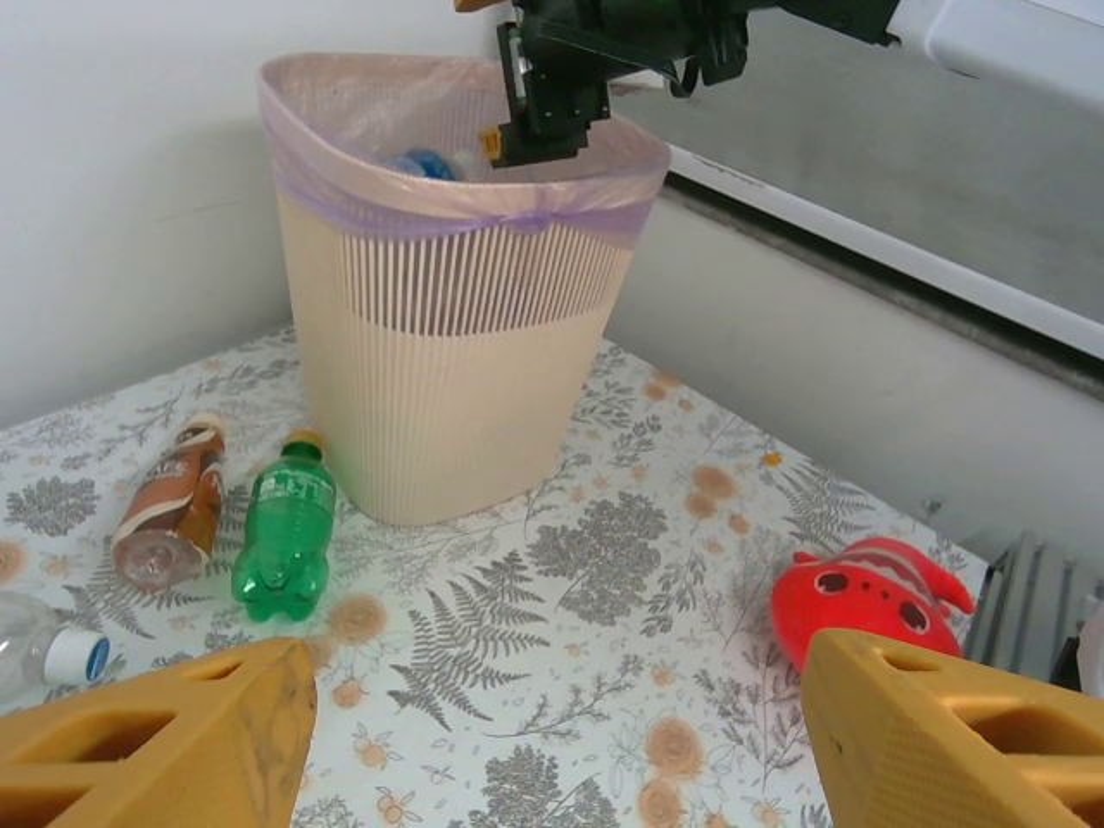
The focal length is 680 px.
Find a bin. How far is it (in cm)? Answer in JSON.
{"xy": [454, 301], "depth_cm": 40.4}
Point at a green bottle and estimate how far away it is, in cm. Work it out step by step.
Location: (282, 570)
Opposite edges: (248, 517), (330, 537)
Size in pixels = √((330 − 248)² + (537 − 517)²) = 84 px
Physical size ≈ 5.8 cm
Distance = focal length × physical size / size in pixels = 680 × 5.8 / 84 = 47.0 cm
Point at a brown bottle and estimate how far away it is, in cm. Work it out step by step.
Location: (163, 544)
Opposite edges: (143, 483), (218, 523)
Size in pixels = √((218 − 143)² + (523 − 483)²) = 85 px
Physical size ≈ 5.6 cm
Distance = focal length × physical size / size in pixels = 680 × 5.6 / 85 = 44.8 cm
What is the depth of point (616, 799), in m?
0.42
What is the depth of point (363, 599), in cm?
49.9
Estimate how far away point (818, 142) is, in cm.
71.1
